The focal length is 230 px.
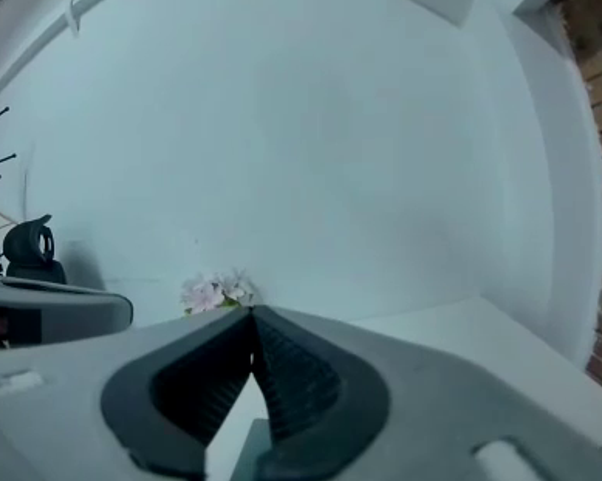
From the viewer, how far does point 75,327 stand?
8.9cm

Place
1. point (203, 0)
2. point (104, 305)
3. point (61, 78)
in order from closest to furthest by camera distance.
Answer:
point (104, 305) → point (203, 0) → point (61, 78)

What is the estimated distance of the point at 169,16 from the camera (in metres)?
0.48

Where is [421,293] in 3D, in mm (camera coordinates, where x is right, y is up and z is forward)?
(315, -144, 614)

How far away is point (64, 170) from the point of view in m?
0.63

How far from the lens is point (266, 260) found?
62.9 cm

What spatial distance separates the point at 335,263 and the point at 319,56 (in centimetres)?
55.0

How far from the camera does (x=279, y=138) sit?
56.1 cm

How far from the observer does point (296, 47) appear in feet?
1.65

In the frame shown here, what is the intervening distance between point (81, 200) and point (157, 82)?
549 millimetres

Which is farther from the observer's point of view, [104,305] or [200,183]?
[200,183]

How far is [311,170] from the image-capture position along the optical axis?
574 millimetres

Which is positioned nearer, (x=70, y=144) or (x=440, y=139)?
(x=440, y=139)

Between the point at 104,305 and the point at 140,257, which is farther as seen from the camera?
the point at 140,257

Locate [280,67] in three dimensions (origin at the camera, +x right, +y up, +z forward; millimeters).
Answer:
(-38, 461, 519)

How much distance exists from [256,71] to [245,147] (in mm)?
222

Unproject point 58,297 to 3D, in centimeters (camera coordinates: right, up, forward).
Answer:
(-12.1, -3.8, 8.4)

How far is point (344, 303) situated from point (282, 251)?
213mm

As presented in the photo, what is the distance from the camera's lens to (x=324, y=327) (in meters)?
0.10

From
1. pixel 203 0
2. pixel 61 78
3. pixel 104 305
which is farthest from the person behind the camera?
pixel 61 78

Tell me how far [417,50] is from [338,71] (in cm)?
23.5

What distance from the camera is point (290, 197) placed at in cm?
59.1

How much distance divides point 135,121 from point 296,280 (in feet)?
2.34
